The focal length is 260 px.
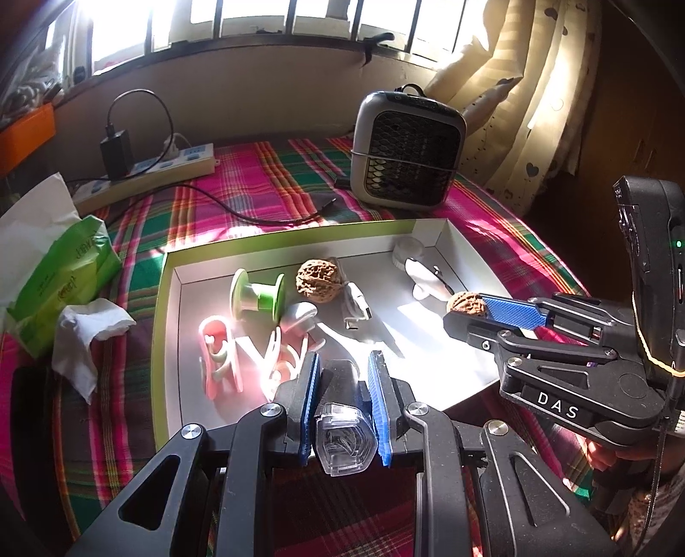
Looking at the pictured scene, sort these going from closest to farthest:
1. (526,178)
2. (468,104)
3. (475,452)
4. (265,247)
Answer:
(475,452), (265,247), (468,104), (526,178)

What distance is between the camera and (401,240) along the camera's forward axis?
0.729 ft

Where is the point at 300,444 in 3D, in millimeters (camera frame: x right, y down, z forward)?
(-12, 46, 69)

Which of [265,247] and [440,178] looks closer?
[265,247]

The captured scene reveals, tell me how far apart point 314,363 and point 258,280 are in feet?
0.356

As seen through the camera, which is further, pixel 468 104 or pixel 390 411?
pixel 468 104

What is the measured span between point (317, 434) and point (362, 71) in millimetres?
621

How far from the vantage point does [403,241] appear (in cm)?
22.2

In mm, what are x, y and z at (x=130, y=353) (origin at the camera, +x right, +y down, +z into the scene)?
(-150, 44, 140)

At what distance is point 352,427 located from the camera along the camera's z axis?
8.6cm

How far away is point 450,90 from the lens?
1.356 ft

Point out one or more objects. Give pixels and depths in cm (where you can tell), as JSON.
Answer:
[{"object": "power strip", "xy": [151, 175], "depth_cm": 26.6}, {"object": "crumpled tissue", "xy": [90, 334]}, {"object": "green tissue pack", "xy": [64, 274]}, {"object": "USB cable", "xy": [355, 306]}, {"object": "white tray", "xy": [171, 274], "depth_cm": 16.0}, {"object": "green spool", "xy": [257, 295], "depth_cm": 15.7}]

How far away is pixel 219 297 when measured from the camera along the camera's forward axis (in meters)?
0.181

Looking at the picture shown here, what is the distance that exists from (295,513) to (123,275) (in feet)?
0.767

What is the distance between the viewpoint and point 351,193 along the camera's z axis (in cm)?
30.9

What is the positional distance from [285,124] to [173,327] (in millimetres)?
477

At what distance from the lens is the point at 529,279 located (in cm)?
25.2

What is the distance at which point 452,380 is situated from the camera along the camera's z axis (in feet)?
0.533
